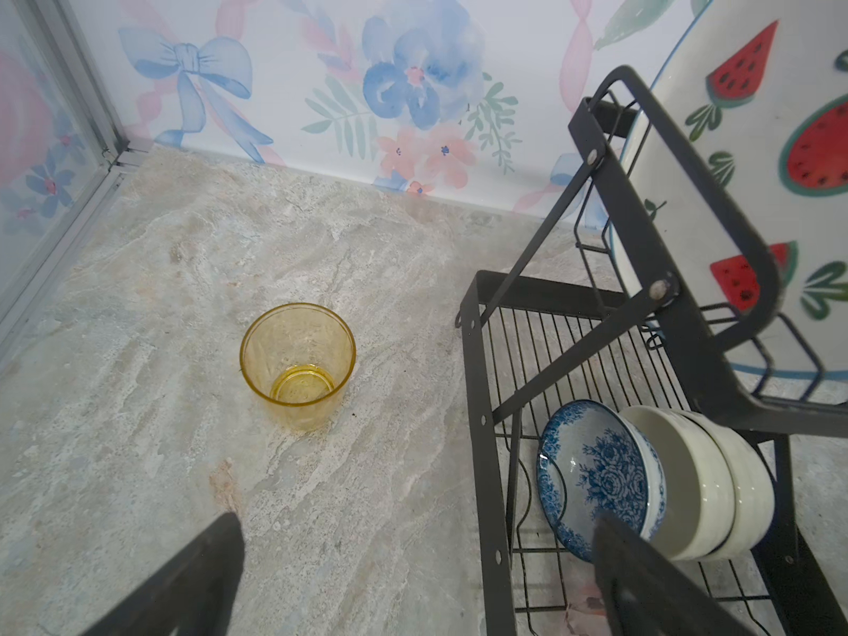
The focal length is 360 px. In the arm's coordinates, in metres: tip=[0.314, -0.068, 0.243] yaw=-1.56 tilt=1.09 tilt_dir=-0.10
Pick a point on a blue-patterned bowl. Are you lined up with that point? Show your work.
Blue-patterned bowl: at (597, 469)
Spot straight below the gripper: (350, 575)
Offset right in the picture ≈ 0.216 m
Offset up in the picture ≈ 0.075 m
Picture right, in the arm's axes = (cos(yaw), sin(yaw)) = (cos(-1.56), sin(-1.56)) = (0.011, -1.000)
Picture up, in the arm's axes = (-sin(yaw), cos(yaw)) = (1.000, 0.011)
Move = offset right × picture right + offset up × picture up = 0.216 × (0.011, -1.000) + 0.075 × (1.000, 0.011) = (0.077, -0.215) m
Target = tip + move = (0.314, -0.068) + (0.077, -0.215) = (0.391, -0.283) m
Length of the move = √(0.077² + (-0.215)²) = 0.228 m
Lined up (within 0.02 m)? 0.228 ≥ 0.02, so no
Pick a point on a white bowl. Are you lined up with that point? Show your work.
White bowl: at (692, 533)
Spot straight below the gripper: (350, 575)
Offset right in the picture ≈ 0.235 m
Offset up in the picture ≈ 0.019 m
Picture right, in the arm's axes = (cos(yaw), sin(yaw)) = (cos(-1.56), sin(-1.56)) = (0.011, -1.000)
Picture up, in the arm's axes = (-sin(yaw), cos(yaw)) = (1.000, 0.011)
Move = offset right × picture right + offset up × picture up = 0.235 × (0.011, -1.000) + 0.019 × (1.000, 0.011) = (0.022, -0.235) m
Target = tip + move = (0.314, -0.068) + (0.022, -0.235) = (0.336, -0.303) m
Length of the move = √(0.022² + (-0.235)²) = 0.236 m
Lined up (within 0.02 m)? 0.236 ≥ 0.02, so no
